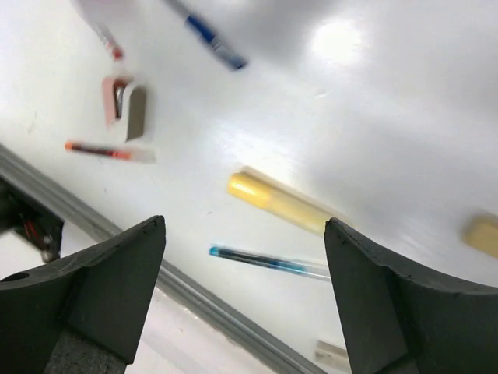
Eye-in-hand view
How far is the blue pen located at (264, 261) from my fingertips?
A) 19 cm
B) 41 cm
A

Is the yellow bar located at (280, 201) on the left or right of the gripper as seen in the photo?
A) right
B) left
A

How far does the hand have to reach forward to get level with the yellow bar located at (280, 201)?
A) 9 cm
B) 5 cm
A

